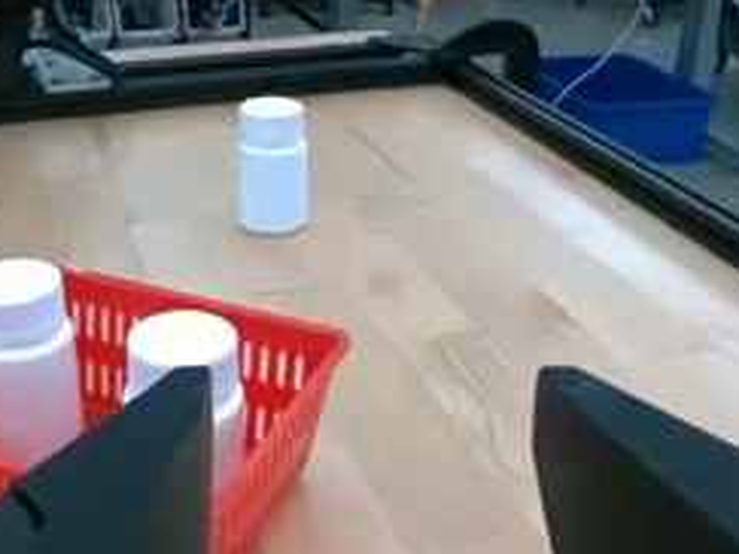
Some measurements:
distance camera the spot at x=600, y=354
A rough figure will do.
Roughly 45 centimeters

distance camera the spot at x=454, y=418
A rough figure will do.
Roughly 40 centimeters

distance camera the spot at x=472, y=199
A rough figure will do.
Roughly 60 centimeters

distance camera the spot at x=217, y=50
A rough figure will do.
Roughly 85 centimeters

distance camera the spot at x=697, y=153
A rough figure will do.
Roughly 294 centimeters

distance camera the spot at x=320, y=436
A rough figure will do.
Roughly 39 centimeters

